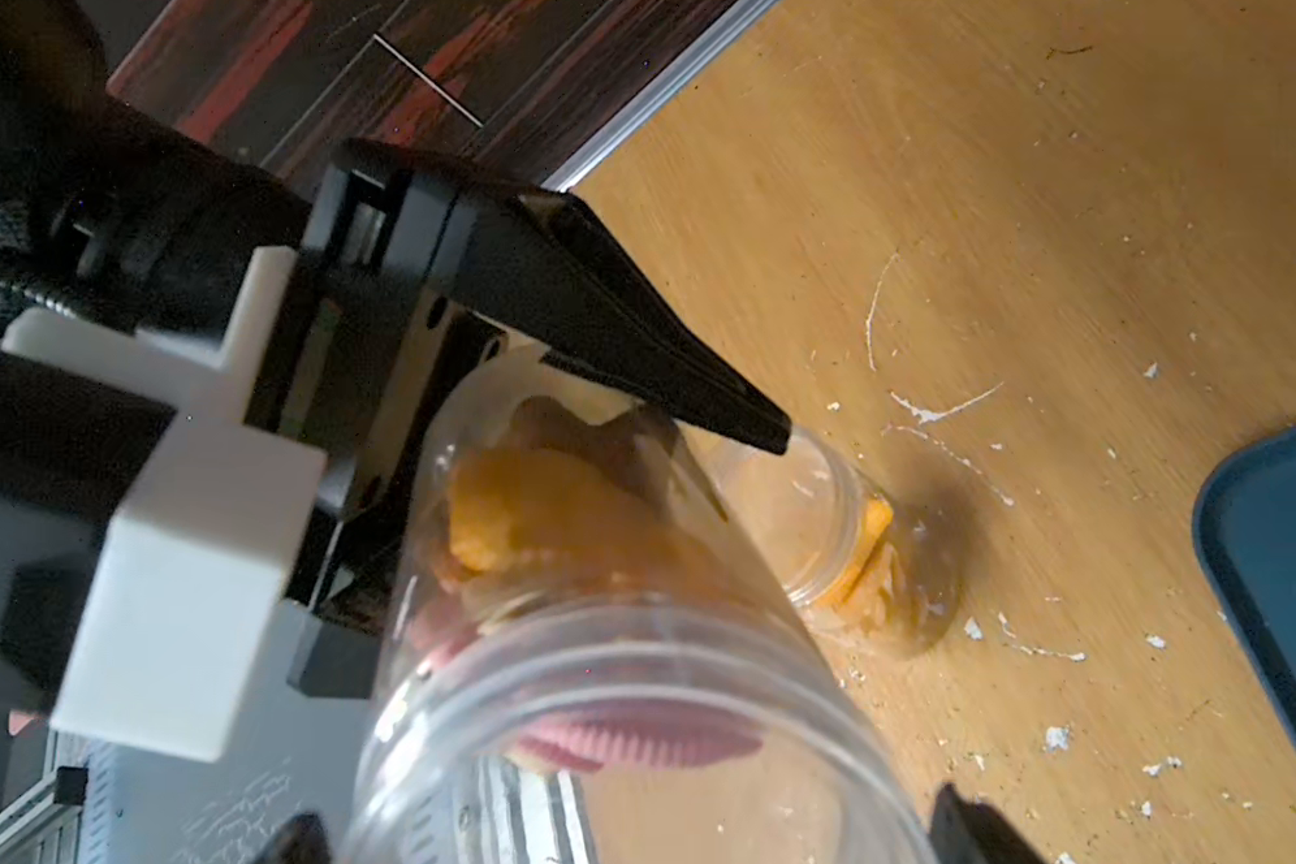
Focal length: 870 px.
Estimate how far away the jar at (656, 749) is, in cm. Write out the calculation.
Real span ≈ 5.1 cm
Opposite edges: (364, 749), (880, 749)
Apparent span = 880 − 364 = 516 px
Distance = focal length × real span / apparent span = 870 × 5.1 / 516 = 8.6 cm
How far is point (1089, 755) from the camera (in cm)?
34.2
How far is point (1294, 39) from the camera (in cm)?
39.6
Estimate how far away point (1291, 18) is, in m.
0.400
